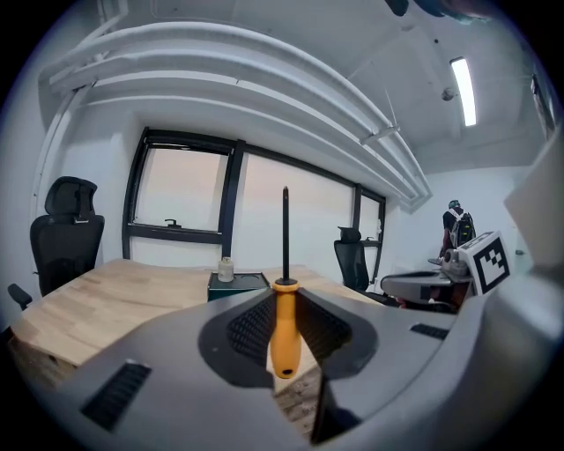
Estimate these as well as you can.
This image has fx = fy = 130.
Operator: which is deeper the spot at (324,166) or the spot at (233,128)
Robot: the spot at (324,166)
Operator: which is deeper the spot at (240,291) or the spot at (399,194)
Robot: the spot at (399,194)
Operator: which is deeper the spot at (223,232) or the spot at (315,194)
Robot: the spot at (315,194)
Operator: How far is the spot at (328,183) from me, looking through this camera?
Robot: roughly 1.56 m
